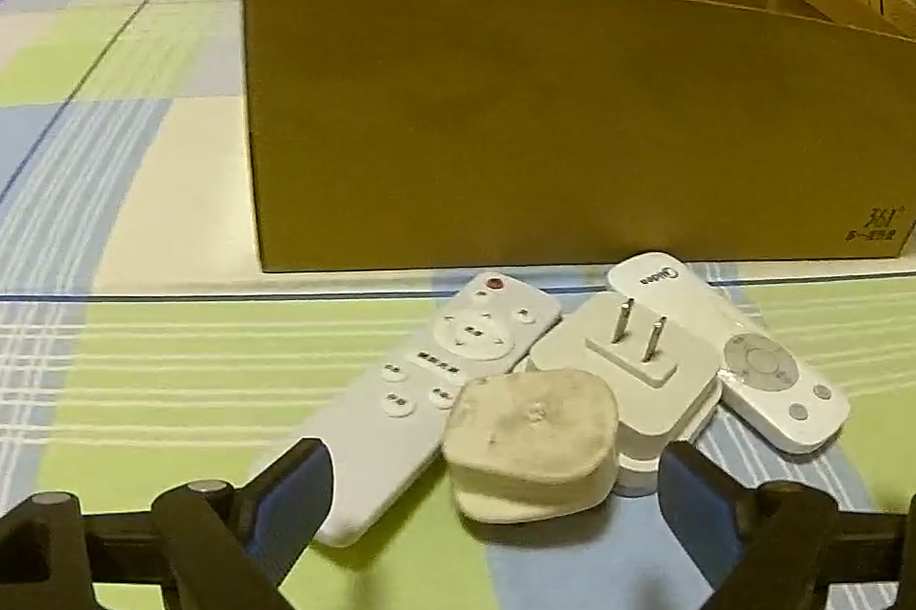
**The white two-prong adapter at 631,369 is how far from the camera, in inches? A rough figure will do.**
9 inches.

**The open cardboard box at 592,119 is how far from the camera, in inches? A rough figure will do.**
10 inches.

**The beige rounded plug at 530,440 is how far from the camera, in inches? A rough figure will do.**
8 inches.

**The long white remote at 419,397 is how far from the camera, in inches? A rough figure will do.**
9 inches.

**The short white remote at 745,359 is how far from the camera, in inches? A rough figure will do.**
11 inches.

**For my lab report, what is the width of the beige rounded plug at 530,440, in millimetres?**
50 millimetres.

